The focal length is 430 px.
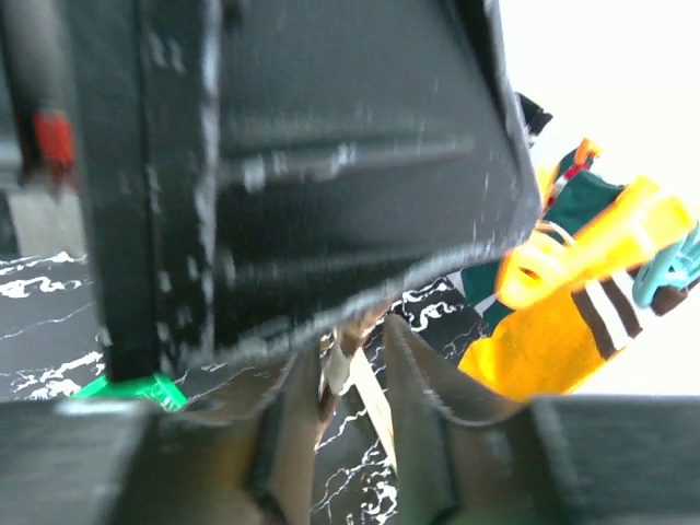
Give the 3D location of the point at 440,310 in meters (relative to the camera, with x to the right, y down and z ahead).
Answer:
(0.139, 0.069, 0.694)

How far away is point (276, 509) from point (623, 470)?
57 millimetres

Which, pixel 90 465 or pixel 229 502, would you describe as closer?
pixel 90 465

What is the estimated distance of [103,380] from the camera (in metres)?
0.406

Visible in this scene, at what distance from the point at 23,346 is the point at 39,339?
0.015 meters

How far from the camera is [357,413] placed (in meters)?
0.540

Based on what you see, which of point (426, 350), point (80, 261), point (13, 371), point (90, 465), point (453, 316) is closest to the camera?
point (90, 465)

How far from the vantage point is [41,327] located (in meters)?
0.471

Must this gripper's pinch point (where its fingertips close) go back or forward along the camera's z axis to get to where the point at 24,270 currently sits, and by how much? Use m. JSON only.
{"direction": "forward", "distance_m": 0.352}

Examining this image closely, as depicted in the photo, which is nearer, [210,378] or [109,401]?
[109,401]

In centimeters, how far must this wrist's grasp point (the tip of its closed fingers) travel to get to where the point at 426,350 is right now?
4.8

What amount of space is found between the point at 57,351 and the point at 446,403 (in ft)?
1.711

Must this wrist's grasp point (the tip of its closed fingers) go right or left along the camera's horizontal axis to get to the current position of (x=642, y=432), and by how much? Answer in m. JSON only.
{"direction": "right", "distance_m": 0.024}

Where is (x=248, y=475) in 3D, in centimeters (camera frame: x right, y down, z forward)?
(-1.4, 2.7, 5.5)

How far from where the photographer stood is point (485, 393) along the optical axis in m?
0.080

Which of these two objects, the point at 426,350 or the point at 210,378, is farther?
the point at 210,378

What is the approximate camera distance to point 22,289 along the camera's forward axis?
1.600 ft

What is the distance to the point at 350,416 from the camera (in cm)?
53.4

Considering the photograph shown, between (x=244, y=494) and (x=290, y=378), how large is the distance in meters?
0.031

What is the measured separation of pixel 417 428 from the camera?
0.067 m

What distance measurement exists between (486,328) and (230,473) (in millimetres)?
695

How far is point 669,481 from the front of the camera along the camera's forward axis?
0.030 metres

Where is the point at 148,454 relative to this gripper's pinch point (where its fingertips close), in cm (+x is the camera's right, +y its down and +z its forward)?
(-1.4, -0.5, -11.6)

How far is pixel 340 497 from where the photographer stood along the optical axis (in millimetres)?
475

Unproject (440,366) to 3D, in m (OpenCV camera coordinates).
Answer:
(0.019, 0.022, 0.095)

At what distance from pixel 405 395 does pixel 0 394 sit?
508 millimetres

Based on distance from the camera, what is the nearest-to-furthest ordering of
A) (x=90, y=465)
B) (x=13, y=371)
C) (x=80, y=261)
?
(x=90, y=465) → (x=13, y=371) → (x=80, y=261)
